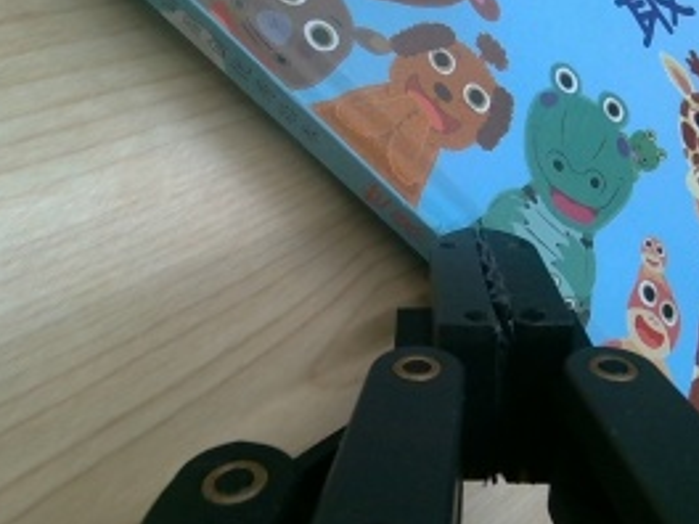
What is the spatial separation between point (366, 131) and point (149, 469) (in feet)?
0.219

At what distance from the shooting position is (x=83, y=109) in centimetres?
10.8

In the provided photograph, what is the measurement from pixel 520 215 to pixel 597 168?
0.031 m

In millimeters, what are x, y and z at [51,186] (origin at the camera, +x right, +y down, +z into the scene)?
(-49, -13, 103)

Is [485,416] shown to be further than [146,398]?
No

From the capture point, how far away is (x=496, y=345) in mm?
75

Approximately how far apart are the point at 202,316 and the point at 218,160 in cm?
3.0

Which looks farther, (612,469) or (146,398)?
(146,398)

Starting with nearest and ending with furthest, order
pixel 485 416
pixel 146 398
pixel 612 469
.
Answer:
pixel 612 469 < pixel 485 416 < pixel 146 398

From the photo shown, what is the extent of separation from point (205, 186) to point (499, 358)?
6.5cm

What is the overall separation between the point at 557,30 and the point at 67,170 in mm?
110

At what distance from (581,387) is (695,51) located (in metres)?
0.143

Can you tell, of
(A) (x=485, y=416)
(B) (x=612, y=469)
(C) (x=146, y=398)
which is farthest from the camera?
(C) (x=146, y=398)

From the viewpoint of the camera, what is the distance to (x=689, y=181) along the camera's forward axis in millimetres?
146

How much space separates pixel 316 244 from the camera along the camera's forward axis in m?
0.117

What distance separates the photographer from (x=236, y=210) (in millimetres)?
113

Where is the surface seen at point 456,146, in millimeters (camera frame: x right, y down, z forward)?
(21, -22, 108)

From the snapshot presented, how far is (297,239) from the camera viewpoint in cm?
11.6

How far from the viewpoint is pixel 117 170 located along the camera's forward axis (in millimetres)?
107

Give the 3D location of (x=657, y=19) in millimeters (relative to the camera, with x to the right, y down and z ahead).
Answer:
(89, -70, 156)

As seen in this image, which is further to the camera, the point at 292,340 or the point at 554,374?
the point at 292,340

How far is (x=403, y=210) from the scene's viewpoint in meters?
0.101

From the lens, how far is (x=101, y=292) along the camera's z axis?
10.1 cm
